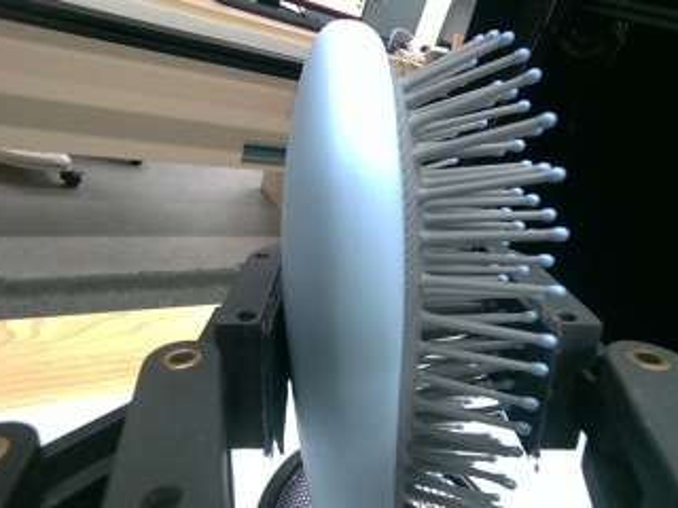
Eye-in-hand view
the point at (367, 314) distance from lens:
6.9 cm.
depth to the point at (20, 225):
136.3 cm.
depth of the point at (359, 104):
7.2 cm.
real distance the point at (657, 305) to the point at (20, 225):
174.5 cm.
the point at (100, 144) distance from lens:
119.0 cm.
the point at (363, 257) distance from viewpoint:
6.8 cm.
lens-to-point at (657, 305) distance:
108.4 cm.
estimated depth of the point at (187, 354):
7.4 cm.
